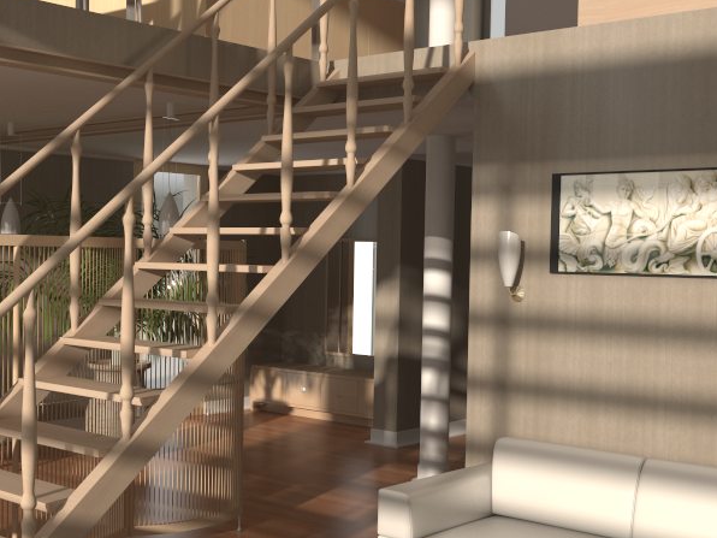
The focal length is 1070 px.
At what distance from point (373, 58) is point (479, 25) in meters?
8.10

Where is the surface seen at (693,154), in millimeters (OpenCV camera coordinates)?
(1501, -511, 4849)

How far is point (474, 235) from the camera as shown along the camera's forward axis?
559 cm

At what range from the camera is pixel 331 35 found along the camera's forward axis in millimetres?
7869

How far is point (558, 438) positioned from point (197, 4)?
369cm

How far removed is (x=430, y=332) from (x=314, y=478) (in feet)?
4.31

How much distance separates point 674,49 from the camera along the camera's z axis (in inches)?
193

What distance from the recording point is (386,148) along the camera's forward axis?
5.07 m

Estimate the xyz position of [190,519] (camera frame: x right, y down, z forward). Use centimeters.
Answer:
(-99, 148, 623)

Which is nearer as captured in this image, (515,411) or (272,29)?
(515,411)

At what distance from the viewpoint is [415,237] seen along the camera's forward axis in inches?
351

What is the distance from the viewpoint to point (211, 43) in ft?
18.4

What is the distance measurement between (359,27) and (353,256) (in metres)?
2.91

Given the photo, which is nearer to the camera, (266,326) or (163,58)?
(163,58)

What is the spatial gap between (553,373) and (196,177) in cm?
565

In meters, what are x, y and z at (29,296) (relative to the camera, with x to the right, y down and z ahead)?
(-1.12, 0.09, 3.60)

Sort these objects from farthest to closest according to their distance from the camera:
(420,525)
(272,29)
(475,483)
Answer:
1. (272,29)
2. (475,483)
3. (420,525)

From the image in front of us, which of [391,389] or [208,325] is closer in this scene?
[208,325]

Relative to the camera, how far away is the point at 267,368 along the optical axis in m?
10.4

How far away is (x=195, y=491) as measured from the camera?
6.95 meters

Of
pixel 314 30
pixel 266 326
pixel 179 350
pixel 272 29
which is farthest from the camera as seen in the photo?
pixel 266 326

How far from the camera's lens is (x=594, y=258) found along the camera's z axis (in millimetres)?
5139

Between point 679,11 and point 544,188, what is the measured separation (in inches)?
40.4
